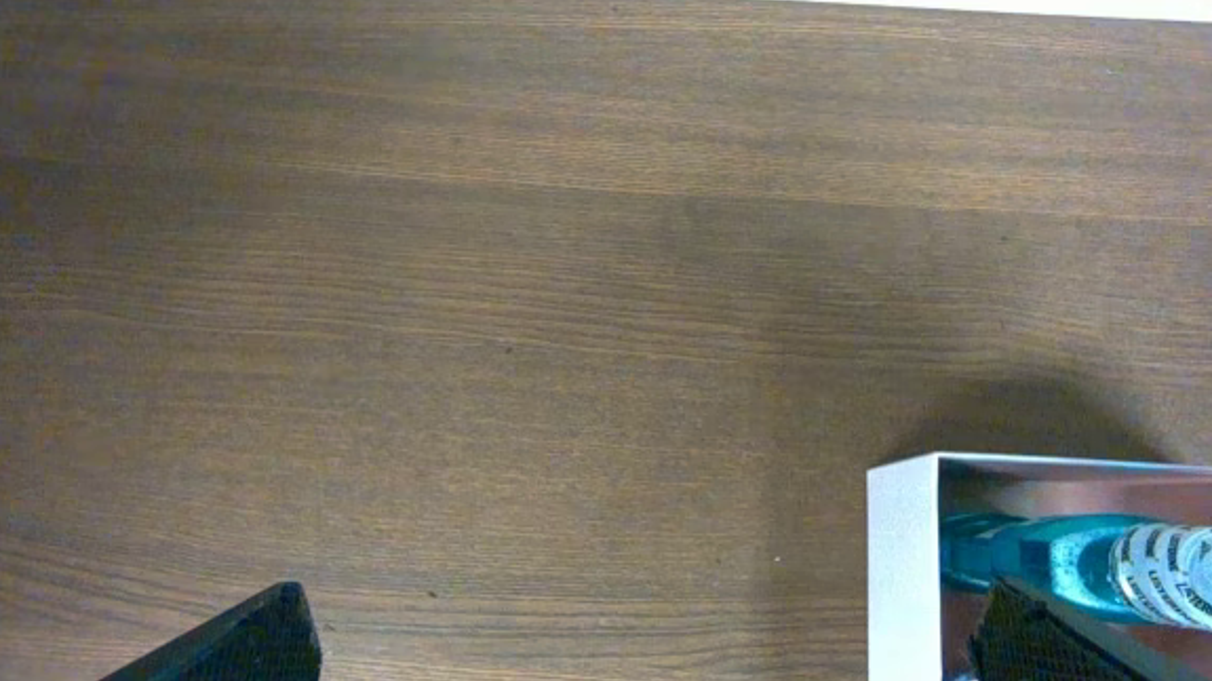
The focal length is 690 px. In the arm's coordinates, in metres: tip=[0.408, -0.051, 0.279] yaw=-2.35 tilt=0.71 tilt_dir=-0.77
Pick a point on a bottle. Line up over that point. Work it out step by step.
Bottle: pixel (1141, 570)
Where the gripper would land: (652, 568)
Gap right in the picture ≈ 0.158 m
Gap up in the picture ≈ 0.003 m
Picture right, in the arm's axes = (cos(yaw), sin(yaw)) = (cos(-2.35), sin(-2.35)) = (-0.703, -0.711)
Picture up, in the arm's axes = (-sin(yaw), cos(yaw)) = (0.711, -0.703)
Move = gap right * picture right + gap up * picture up = 0.158 * (-0.703, -0.711) + 0.003 * (0.711, -0.703) = (-0.109, -0.114) m
Target = tip + move = (0.408, -0.051) + (-0.109, -0.114) = (0.299, -0.165) m
Length of the move = sqrt((-0.109)^2 + (-0.114)^2) = 0.158 m
Already lined up (within 0.02 m)? 0.158 >= 0.02, so no
